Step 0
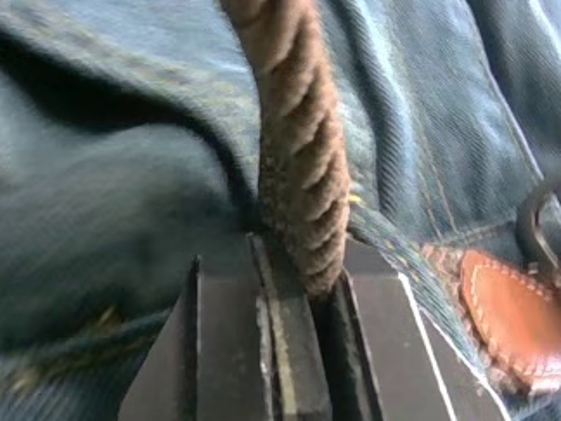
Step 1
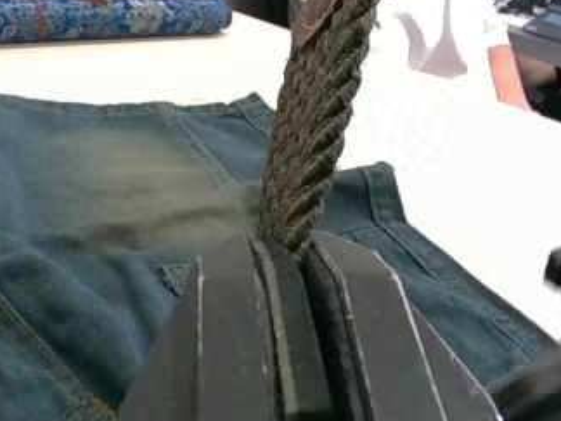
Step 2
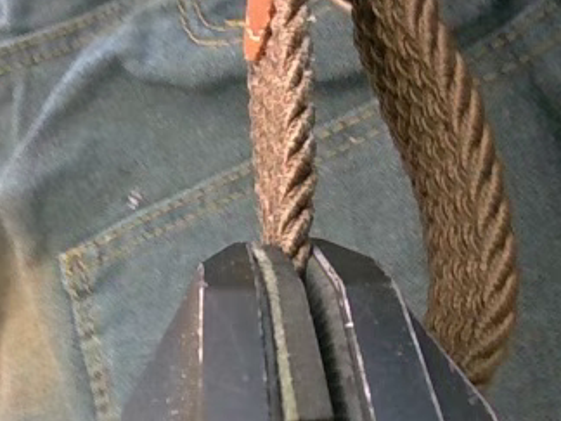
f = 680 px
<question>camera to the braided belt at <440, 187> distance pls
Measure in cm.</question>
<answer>10.7 cm from the camera.</answer>
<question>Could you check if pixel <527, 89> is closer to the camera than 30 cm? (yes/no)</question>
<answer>Yes</answer>
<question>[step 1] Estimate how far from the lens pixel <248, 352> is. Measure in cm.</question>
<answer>Maybe 6.4 cm.</answer>
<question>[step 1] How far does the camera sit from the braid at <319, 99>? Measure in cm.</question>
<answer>About 10.0 cm from the camera.</answer>
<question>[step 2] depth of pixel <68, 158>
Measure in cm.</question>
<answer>About 24.0 cm.</answer>
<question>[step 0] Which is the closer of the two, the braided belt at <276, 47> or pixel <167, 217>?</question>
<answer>Should be the braided belt at <276, 47>.</answer>
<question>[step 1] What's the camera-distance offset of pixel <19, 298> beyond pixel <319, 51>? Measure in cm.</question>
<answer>Depth difference is 16.9 cm.</answer>
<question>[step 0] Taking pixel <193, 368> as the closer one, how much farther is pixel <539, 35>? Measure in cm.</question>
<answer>About 16.2 cm further away.</answer>
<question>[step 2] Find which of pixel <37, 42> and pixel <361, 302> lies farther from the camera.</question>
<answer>Pixel <37, 42> is the more distant one.</answer>
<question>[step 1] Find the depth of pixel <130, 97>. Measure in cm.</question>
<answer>Somewhere near 53.5 cm.</answer>
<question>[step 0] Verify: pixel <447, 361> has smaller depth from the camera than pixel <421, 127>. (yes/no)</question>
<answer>Yes</answer>
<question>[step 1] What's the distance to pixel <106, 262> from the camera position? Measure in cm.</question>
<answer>The camera is 32.4 cm from pixel <106, 262>.</answer>
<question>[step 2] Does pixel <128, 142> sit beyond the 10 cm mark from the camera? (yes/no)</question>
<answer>Yes</answer>
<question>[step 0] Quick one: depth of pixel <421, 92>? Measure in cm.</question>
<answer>About 17.7 cm from the camera.</answer>
